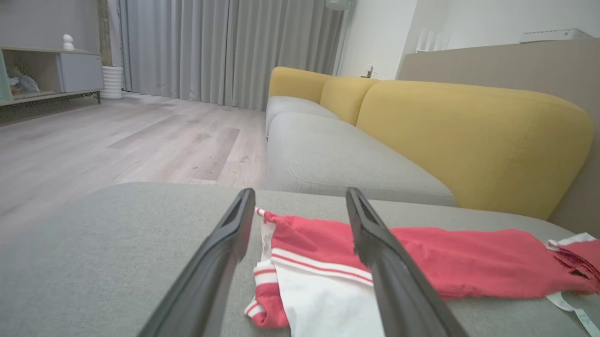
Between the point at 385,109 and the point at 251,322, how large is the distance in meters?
1.310

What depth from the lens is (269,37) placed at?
10.323 ft

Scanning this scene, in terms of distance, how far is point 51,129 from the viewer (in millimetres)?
1440

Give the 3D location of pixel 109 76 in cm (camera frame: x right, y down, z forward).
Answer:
(-204.4, -110.2, 238.1)

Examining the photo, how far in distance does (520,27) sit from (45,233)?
186.4cm

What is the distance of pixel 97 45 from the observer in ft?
7.646

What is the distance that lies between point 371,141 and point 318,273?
95.2 centimetres

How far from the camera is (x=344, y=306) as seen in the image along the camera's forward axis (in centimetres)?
20.7

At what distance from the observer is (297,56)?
3.304 metres

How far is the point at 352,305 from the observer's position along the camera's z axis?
20.9cm

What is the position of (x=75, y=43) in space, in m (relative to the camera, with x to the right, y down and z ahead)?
(-2.231, -1.351, 2.142)

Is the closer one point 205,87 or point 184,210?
point 184,210

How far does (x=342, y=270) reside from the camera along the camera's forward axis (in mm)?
234

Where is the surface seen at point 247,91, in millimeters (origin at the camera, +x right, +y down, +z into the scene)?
(-774, -1291, 3396)

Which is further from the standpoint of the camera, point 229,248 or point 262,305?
point 262,305

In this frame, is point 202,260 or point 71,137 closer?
point 202,260

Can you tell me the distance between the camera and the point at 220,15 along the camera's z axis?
295.2cm

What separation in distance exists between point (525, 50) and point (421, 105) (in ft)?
1.427

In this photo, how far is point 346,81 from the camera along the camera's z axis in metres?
1.955

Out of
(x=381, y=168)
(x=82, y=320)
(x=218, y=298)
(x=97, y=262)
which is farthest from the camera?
(x=381, y=168)

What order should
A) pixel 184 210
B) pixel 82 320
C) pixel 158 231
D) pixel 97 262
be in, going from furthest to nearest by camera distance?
pixel 184 210, pixel 158 231, pixel 97 262, pixel 82 320

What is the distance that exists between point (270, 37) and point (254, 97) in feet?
2.740

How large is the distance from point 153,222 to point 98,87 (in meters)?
2.727
